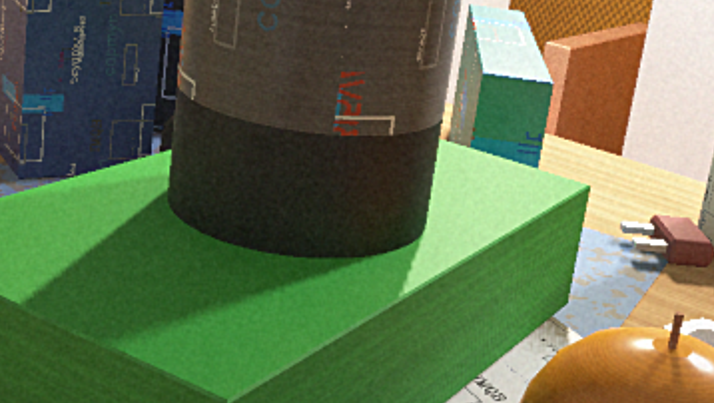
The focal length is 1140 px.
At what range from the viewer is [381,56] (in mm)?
334

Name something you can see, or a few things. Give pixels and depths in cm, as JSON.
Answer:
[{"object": "box", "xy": [198, 348], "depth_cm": 29.1}]

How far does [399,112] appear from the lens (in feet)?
1.131

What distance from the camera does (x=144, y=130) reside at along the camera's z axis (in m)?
0.578

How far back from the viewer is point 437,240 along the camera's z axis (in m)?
0.379

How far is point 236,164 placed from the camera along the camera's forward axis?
34.6 cm

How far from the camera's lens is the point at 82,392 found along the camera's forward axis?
0.295 metres

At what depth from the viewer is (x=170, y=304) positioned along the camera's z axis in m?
0.312
